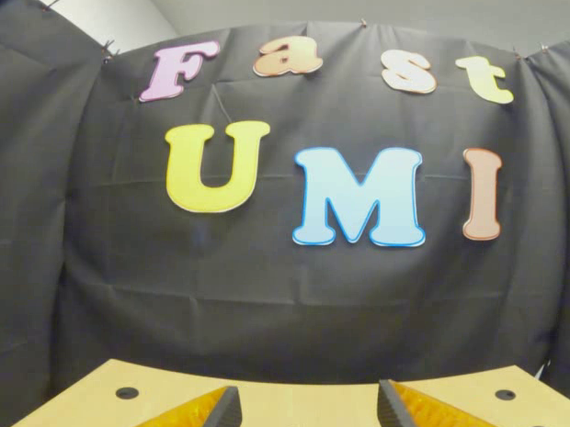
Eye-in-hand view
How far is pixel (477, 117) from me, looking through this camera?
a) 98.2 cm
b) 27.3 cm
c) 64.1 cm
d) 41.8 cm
c
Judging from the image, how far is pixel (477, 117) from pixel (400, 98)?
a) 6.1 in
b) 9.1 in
b
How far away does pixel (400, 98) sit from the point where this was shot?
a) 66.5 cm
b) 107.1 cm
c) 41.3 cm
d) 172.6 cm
a
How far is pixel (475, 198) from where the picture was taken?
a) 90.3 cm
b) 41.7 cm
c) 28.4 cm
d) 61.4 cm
d
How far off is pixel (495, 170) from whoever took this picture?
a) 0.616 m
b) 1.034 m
a
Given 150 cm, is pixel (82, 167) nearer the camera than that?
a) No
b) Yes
b
